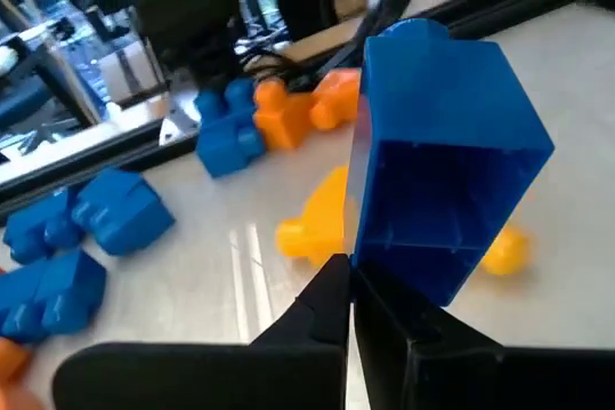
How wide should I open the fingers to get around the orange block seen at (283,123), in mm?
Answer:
48 mm
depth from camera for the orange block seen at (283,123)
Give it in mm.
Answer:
319 mm
